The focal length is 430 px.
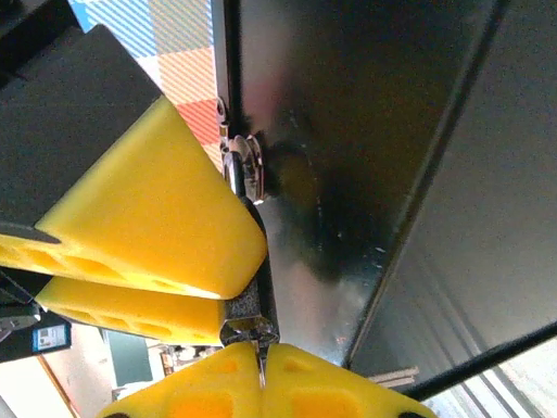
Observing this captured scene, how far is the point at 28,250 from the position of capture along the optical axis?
86mm

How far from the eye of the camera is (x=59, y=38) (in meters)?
0.108

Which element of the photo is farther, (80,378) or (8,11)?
(80,378)

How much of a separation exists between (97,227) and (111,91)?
0.100 ft

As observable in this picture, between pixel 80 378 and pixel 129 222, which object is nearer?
pixel 129 222

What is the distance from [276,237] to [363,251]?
2.10 inches

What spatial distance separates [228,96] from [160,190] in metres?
0.055

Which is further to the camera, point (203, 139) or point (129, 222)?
point (203, 139)

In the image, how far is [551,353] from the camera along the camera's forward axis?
0.273 meters

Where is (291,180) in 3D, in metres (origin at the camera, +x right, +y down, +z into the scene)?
(0.003, -0.007, 0.109)

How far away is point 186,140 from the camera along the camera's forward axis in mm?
84

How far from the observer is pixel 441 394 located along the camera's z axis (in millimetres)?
400

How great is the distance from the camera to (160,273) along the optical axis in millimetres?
79

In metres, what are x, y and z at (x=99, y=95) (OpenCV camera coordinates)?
(-0.037, -0.024, 0.086)

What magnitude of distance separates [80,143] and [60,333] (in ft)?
3.069

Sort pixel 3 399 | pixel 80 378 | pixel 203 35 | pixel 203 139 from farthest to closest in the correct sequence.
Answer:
pixel 80 378
pixel 3 399
pixel 203 139
pixel 203 35

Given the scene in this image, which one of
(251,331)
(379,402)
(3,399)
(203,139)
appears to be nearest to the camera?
(379,402)

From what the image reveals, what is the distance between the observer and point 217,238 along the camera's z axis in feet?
0.278

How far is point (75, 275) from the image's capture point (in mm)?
91

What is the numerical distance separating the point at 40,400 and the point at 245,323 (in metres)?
5.358

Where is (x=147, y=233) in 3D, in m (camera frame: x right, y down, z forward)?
(-0.024, 0.005, 0.078)

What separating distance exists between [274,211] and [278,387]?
0.067 meters

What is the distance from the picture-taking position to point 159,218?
8.0 cm
